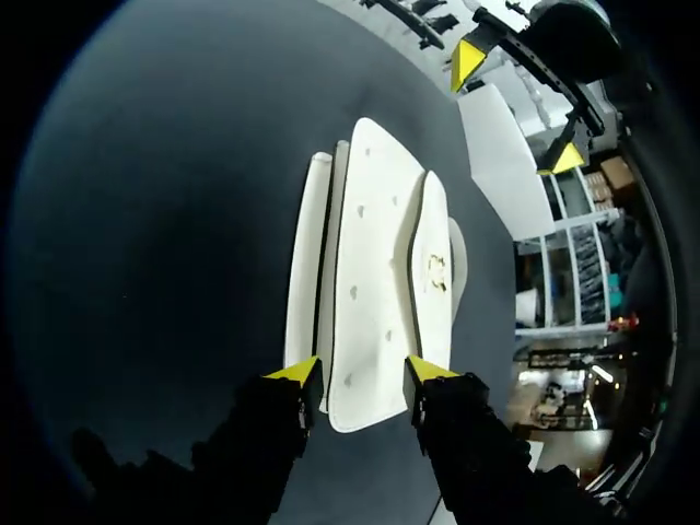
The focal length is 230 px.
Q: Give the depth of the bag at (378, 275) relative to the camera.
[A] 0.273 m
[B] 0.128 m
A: B
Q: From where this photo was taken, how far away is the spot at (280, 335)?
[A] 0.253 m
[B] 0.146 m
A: B
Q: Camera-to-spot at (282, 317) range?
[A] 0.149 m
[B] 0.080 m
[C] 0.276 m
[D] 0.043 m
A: A
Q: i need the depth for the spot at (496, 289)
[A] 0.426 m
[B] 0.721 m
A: A
